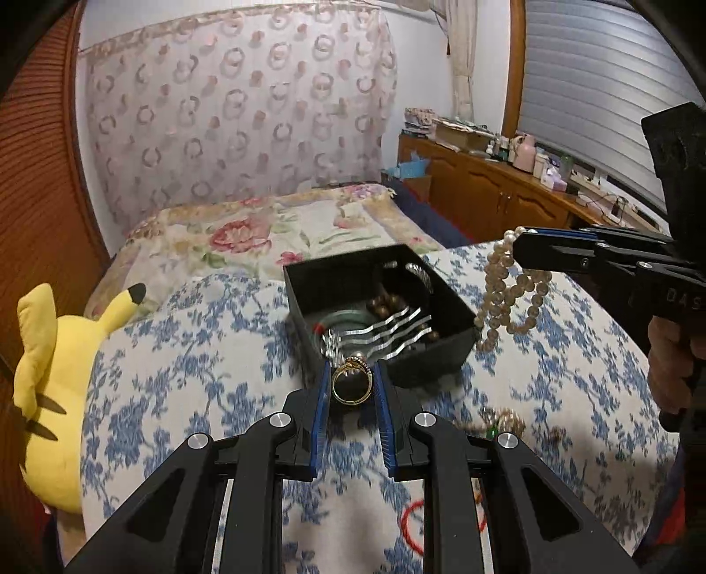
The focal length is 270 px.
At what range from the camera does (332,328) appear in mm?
252

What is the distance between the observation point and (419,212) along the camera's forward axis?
3.864 feet

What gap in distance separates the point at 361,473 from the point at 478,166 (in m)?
1.698

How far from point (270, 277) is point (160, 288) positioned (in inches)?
14.00

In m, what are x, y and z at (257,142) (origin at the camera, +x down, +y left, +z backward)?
(-1.112, 0.667, -1.597)

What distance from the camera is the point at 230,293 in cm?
56.4

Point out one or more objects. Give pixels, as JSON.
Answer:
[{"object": "gold ring", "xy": [351, 385]}]

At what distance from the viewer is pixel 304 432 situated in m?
0.077

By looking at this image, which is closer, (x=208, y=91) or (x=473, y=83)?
(x=208, y=91)

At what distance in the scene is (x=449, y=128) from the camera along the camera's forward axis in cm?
146.1

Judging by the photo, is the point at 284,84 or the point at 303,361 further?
the point at 284,84

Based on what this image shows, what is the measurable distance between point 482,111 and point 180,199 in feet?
7.731

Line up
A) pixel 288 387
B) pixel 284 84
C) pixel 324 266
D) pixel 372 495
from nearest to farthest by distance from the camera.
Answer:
pixel 372 495
pixel 288 387
pixel 324 266
pixel 284 84

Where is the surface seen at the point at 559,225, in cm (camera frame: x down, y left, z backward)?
(-36.6, -100.5, -100.1)

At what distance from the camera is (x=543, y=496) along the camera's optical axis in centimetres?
4.3

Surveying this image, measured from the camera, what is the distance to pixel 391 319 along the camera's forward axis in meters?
0.240

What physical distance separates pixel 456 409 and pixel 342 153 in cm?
207.5

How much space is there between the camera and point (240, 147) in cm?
156.2
